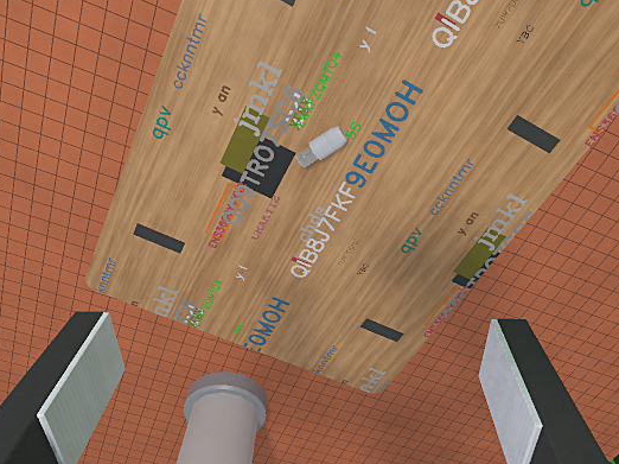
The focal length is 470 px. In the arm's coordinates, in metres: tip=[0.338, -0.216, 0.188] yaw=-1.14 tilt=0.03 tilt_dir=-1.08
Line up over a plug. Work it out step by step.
Plug: pixel (321, 146)
Where the gripper would land: (314, 102)
Error right in the image ≈ 0.005 m
Error up in the image ≈ -0.031 m
Image right, in the arm's axes = (cos(yaw), sin(yaw)) = (cos(-1.14), sin(-1.14)) = (0.418, -0.909)
Image up, in the arm's axes = (-sin(yaw), cos(yaw)) = (0.909, 0.418)
Move = error right · image right + error up · image up = 0.005 · (0.418, -0.909) + (-0.031) · (0.909, 0.418) = (-0.026, -0.018) m
New position = tip + move = (0.338, -0.216) + (-0.026, -0.018) = (0.312, -0.234) m
Length of the move = √((-0.026)² + (-0.018)²) = 0.032 m
Lined up to begin with (within 0.02 m)? 0.032 ≥ 0.02, so no
